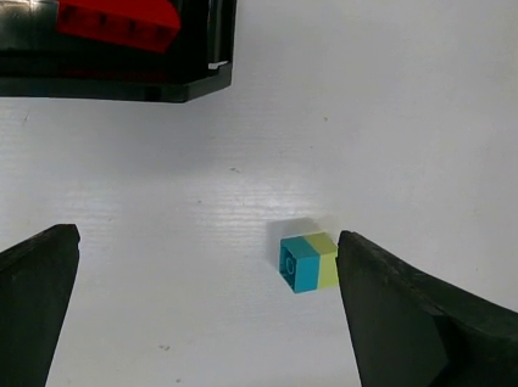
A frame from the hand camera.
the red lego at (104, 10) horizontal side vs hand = left
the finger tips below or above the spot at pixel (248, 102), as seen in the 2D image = below
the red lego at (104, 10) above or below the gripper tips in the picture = above
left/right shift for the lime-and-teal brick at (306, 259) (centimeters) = 6.7 to the right
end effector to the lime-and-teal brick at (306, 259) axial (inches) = 4.1
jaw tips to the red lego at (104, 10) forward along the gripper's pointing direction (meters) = 0.146
